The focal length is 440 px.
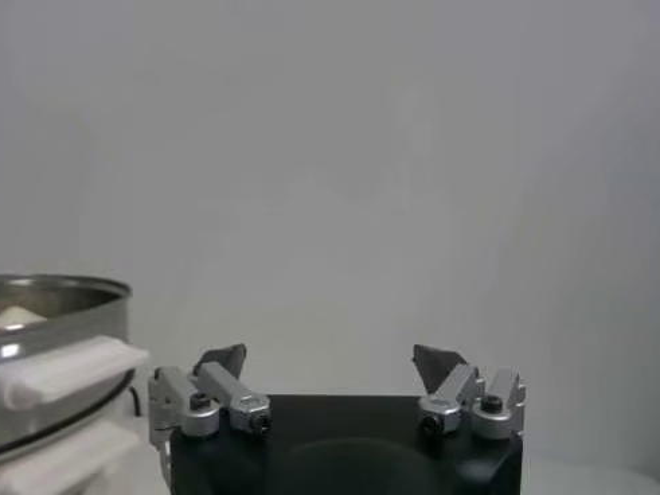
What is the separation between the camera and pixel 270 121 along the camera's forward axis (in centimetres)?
56.1

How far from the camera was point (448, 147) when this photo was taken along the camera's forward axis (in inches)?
20.68

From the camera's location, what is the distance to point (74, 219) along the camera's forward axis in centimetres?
61.5

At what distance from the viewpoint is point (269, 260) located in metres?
0.568

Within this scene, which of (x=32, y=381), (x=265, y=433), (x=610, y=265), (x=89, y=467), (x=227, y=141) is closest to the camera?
(x=265, y=433)

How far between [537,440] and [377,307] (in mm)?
245

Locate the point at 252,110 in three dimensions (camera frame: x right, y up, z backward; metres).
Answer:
(-0.101, 0.176, -0.565)

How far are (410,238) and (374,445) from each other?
1.359 ft

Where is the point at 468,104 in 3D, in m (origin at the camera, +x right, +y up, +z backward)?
(0.160, 0.166, -0.519)

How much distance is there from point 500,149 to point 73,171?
57.4cm

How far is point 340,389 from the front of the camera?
1.849ft

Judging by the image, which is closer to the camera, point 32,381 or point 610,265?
point 32,381

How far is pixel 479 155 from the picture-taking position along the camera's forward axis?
0.520 meters

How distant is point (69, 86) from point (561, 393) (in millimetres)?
764

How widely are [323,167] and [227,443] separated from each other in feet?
1.461

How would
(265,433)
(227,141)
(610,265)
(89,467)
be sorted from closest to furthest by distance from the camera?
(265,433) < (89,467) < (610,265) < (227,141)

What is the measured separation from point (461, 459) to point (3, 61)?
31.51 inches

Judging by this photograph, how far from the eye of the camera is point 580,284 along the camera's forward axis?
511mm

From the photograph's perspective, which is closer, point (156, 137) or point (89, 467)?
point (89, 467)

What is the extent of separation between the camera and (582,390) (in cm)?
51.9

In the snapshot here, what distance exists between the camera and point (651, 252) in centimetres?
49.8

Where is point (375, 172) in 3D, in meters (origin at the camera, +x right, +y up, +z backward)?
(0.055, 0.091, -0.541)

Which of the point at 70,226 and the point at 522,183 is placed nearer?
the point at 522,183
